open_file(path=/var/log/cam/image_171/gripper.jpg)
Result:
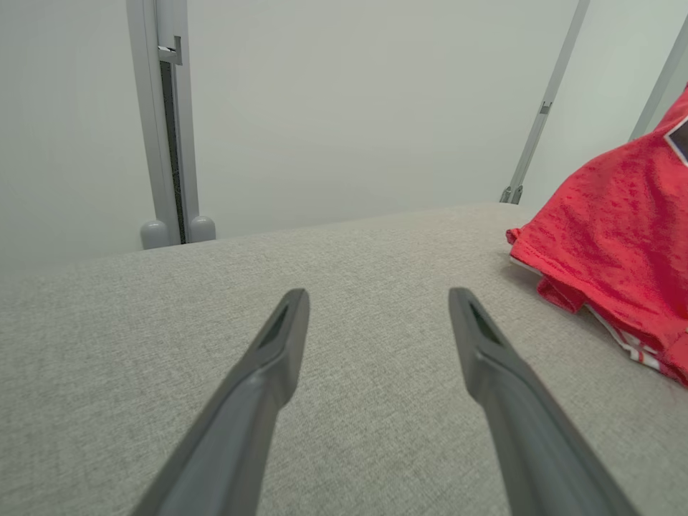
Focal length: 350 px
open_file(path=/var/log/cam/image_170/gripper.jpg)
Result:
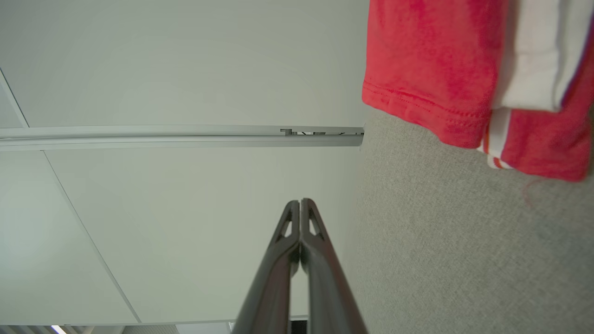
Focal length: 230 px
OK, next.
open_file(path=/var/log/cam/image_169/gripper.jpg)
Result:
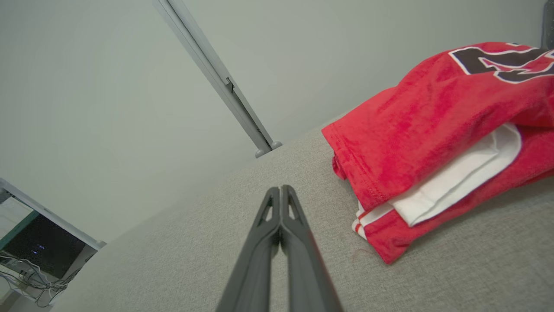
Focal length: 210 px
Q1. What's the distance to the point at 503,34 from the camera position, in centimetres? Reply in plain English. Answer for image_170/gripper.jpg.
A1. Maybe 11.0 cm.

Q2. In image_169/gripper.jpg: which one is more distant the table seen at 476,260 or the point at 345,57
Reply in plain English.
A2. Looks like the point at 345,57.

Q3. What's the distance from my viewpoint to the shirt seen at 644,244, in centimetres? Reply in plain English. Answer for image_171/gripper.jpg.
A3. The depth is 23.9 cm.

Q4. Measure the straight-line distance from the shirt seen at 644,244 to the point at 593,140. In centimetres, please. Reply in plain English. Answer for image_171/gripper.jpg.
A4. Looks like 105.8 cm.

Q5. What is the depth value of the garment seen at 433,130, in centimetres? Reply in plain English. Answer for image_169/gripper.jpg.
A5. Roughly 17.6 cm from the viewpoint.

